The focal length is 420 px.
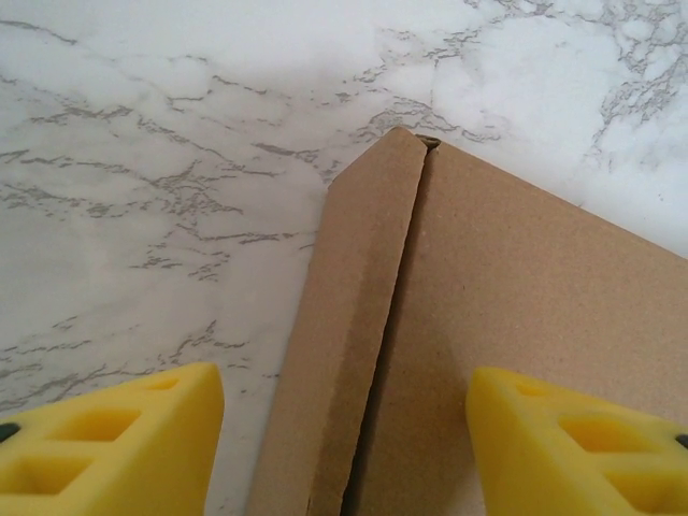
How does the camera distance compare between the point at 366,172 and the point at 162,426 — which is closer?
the point at 162,426

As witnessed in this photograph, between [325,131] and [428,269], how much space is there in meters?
0.069

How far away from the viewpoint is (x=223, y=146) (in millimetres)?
129

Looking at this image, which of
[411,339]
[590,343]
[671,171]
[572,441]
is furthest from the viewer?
[671,171]

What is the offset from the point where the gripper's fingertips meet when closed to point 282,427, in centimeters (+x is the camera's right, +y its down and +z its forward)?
(-1.7, 1.6, 1.6)

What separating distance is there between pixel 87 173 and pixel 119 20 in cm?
4.6

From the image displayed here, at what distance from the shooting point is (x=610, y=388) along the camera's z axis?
116mm

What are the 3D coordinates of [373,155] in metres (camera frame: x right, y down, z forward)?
(0.008, -0.026, 0.110)

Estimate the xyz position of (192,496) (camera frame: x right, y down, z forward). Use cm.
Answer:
(-2.8, 4.5, 7.9)

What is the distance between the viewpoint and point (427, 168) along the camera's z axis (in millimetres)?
100

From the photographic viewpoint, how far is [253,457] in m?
0.123

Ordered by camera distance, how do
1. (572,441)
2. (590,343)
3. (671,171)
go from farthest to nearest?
(671,171)
(590,343)
(572,441)

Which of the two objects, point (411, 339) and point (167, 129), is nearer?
point (411, 339)

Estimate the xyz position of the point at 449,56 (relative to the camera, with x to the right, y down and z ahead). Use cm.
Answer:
(4.3, -8.0, 16.7)

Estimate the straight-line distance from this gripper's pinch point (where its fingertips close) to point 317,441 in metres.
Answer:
0.013

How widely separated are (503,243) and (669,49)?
21.4 centimetres

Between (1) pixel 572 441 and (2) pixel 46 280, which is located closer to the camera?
(1) pixel 572 441

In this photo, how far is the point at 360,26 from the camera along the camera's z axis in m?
0.152

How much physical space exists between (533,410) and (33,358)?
0.115 m

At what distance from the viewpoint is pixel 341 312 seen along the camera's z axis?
3.94 inches

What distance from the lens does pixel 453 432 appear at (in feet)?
0.313

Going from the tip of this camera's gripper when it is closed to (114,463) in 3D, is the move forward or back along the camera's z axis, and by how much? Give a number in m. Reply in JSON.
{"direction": "back", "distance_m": 0.040}

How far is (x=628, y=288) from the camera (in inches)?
4.85

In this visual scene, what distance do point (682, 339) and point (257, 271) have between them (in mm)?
134

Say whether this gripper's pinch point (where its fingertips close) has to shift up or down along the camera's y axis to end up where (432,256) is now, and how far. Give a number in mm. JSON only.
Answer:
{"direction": "up", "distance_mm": 30}

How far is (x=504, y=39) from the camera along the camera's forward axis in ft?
0.592
